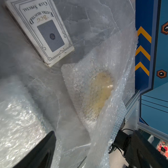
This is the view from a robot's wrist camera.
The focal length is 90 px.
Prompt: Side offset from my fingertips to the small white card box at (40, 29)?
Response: 8.3 cm to the left

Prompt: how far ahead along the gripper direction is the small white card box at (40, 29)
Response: 10.1 cm

